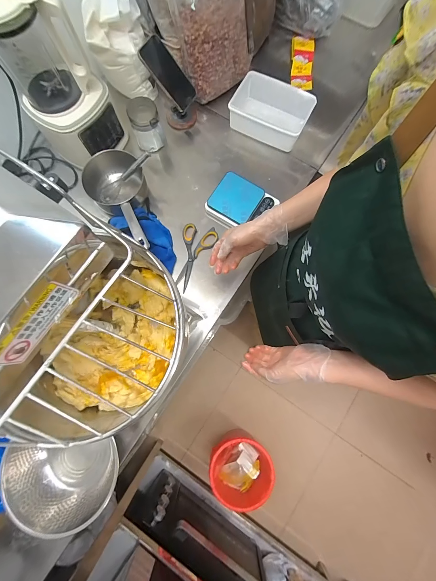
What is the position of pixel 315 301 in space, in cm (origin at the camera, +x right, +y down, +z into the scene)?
(14.1, 1.7, 36.4)

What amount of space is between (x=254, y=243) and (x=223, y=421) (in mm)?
1142

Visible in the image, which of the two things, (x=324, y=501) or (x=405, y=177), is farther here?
(x=324, y=501)

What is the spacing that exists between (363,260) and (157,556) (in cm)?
95.6

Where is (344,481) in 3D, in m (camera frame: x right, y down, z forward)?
(0.803, 1.212, 1.592)

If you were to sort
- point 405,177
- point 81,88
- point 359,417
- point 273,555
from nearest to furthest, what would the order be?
point 405,177
point 81,88
point 273,555
point 359,417

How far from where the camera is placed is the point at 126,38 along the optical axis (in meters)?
0.682

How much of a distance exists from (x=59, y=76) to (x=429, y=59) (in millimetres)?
714

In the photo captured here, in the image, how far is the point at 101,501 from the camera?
53.2 centimetres

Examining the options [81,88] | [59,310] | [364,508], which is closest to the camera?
[59,310]

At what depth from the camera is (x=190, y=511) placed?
1.054 m

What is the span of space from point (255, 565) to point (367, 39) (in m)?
2.025

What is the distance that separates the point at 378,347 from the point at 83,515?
2.148 ft

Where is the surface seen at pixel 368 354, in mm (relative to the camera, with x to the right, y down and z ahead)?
(181, 77, 301)

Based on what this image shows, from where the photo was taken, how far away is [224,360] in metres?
1.411

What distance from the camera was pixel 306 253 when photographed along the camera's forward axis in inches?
14.64

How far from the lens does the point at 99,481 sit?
562mm

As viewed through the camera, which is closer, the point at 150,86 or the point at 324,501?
the point at 150,86

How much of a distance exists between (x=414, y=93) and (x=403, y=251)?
0.449 feet

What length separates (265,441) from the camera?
1.343 m

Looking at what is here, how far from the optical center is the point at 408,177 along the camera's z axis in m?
0.231

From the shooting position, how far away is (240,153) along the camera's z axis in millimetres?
764

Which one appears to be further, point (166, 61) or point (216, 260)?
point (166, 61)
